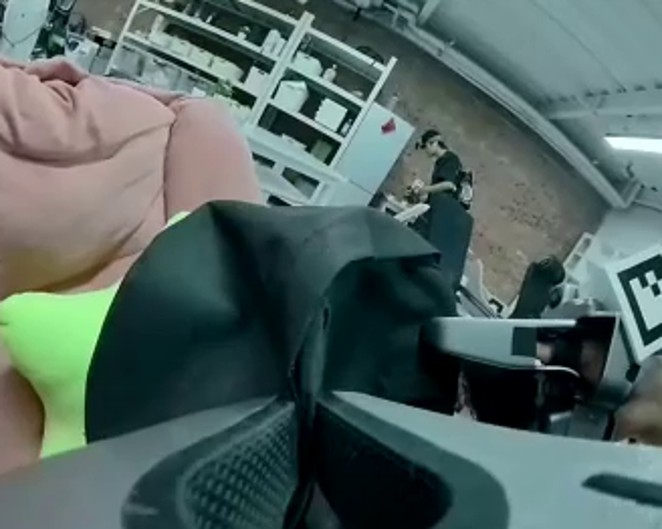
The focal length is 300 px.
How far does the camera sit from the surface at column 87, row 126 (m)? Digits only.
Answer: 0.25
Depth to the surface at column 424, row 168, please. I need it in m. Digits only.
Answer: 3.72
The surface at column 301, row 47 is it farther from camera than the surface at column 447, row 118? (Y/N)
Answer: N.
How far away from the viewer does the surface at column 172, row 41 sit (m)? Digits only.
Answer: 2.75
